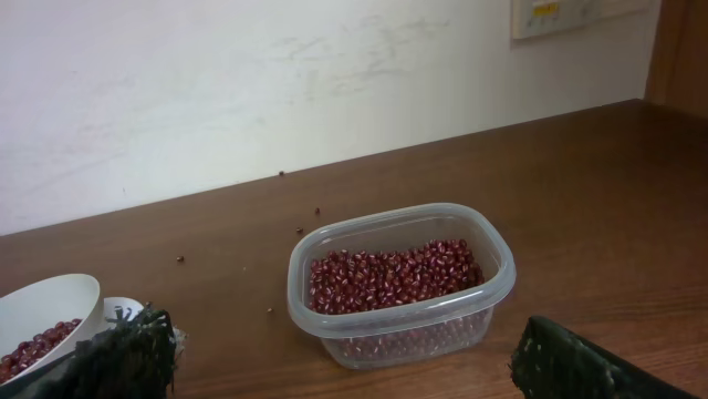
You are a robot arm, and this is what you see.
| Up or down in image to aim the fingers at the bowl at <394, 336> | Down. |
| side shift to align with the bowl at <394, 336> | Right: 29mm. |
